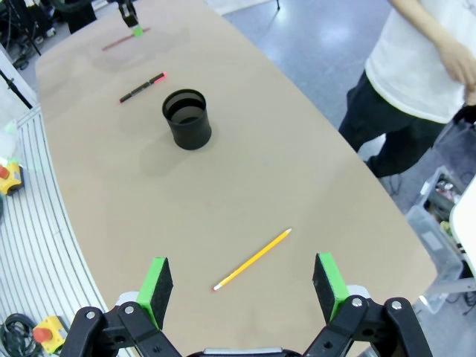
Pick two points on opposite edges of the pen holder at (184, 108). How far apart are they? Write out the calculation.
Physical size: about 6.9 cm
Edge pixels: (170, 125), (206, 113)
Apparent size = sqrt((206 - 170)^2 + (125 - 113)^2) = 38 px
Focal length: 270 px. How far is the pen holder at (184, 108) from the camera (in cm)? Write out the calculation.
Distance from the camera = focal length * physical size / apparent size = 270 * 6.9 / 38 = 49.0 cm
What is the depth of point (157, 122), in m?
0.578
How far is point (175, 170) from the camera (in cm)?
53.7
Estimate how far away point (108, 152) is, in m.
0.554
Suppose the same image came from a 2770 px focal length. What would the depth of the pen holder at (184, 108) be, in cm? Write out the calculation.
Distance from the camera = focal length * physical size / apparent size = 2770 * 6.9 / 38 = 503.0 cm
